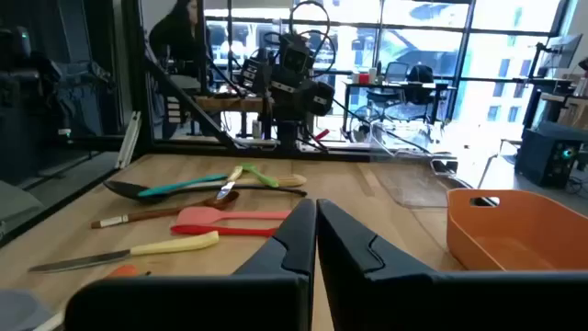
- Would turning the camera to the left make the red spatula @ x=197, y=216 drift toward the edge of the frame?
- No.
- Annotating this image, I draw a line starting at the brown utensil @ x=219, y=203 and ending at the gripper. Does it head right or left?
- Right.
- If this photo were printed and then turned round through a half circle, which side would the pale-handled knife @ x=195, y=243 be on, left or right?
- Right.
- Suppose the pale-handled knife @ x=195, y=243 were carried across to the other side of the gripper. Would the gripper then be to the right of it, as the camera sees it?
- No.
